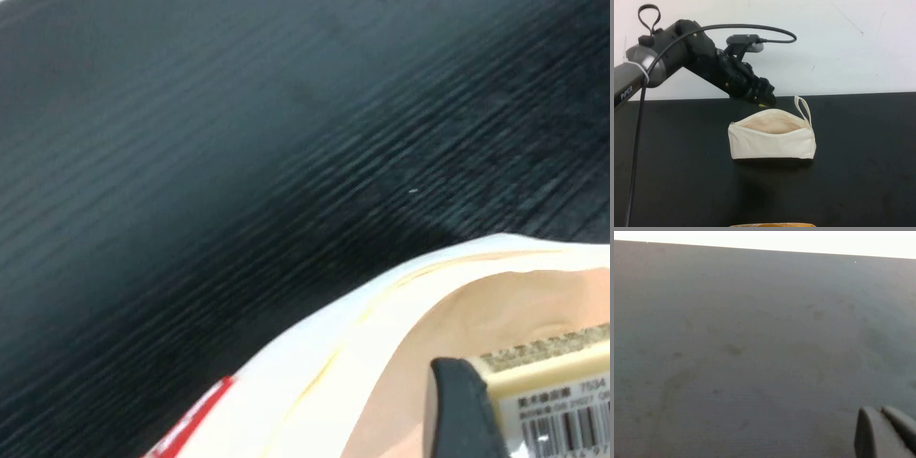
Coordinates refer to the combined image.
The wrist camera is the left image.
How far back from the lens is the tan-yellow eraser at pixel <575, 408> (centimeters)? Approx. 10.9 cm.
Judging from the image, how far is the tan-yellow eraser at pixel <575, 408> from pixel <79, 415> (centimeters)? Approx. 19.5 cm.
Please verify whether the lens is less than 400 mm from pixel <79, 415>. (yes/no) Yes.
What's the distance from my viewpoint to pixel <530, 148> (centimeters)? Approx. 33.1 cm.
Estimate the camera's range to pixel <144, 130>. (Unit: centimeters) Approx. 28.3 cm.
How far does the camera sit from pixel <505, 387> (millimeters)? Approx. 108 mm.
